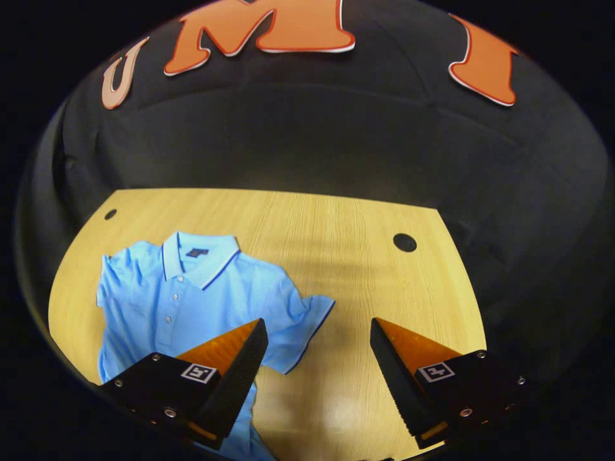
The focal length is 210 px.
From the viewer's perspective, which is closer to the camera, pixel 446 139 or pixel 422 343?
pixel 422 343

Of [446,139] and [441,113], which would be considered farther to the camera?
[446,139]

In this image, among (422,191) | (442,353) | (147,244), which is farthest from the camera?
(422,191)

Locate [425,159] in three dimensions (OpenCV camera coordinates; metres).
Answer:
(0.237, -0.166, 0.346)

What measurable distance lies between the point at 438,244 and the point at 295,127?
40.4 cm

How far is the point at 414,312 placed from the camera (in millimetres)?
269

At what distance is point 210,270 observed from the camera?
0.31 metres

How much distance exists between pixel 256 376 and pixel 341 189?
45.3 centimetres

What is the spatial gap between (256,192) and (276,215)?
11.7 cm

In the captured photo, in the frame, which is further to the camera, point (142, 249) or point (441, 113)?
point (142, 249)

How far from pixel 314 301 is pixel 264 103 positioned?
1.282ft

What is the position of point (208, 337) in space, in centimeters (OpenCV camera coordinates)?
(-14.1, 16.9, 22.6)

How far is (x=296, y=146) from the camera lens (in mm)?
379

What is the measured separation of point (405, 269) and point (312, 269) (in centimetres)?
16.9

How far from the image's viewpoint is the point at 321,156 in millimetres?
394

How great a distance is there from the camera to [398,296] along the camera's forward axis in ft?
0.96

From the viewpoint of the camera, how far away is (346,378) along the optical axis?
0.20 meters

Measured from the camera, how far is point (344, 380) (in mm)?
193

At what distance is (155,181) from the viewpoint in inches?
19.33

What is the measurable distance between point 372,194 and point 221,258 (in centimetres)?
37.0

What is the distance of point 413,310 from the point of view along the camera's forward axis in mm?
273

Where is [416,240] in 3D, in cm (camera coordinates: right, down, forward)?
(23.2, 2.3, 39.3)

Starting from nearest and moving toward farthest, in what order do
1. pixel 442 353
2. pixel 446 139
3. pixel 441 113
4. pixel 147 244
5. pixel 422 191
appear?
pixel 442 353 < pixel 441 113 < pixel 446 139 < pixel 147 244 < pixel 422 191
